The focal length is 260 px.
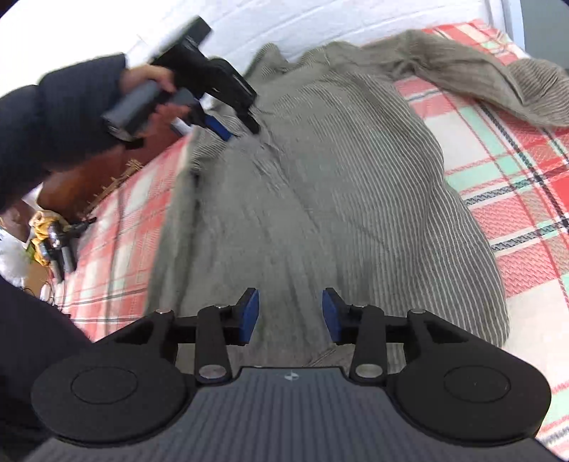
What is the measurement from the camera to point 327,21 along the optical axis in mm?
349

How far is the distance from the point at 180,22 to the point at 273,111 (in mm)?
292

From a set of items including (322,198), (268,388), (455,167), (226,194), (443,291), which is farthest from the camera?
(226,194)

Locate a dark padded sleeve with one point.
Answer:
(53, 117)

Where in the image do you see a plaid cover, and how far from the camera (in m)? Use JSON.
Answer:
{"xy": [505, 171], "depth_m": 0.177}

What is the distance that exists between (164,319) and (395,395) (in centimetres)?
7.5

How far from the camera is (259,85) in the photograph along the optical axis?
0.44 metres

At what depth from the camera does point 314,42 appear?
1.255 feet

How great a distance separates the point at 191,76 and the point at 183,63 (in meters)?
0.02

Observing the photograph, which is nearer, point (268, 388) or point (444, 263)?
point (268, 388)

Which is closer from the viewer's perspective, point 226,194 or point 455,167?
point 455,167

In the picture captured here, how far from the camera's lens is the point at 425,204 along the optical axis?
0.20m

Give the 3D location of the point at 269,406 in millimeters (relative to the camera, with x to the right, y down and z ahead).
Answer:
(-3, 36, 46)

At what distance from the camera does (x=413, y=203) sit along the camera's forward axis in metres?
0.21

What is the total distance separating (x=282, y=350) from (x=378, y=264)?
0.362 feet

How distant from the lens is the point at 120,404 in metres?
0.04

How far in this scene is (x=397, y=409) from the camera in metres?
0.04

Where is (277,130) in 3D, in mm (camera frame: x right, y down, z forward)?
(-10, -140, 357)

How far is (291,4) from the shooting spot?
32.2 centimetres
